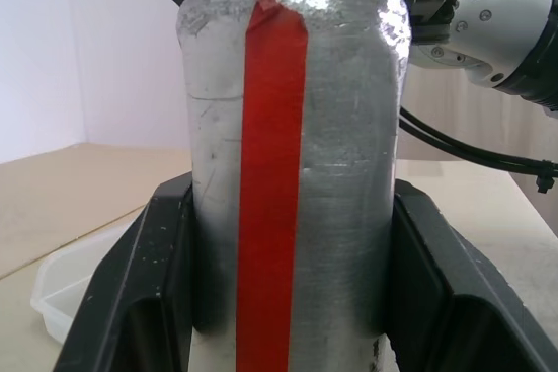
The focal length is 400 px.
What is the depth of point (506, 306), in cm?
5.9
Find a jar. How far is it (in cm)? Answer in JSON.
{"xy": [292, 171], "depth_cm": 6.2}
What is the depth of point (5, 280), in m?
0.31
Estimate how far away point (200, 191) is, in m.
0.07
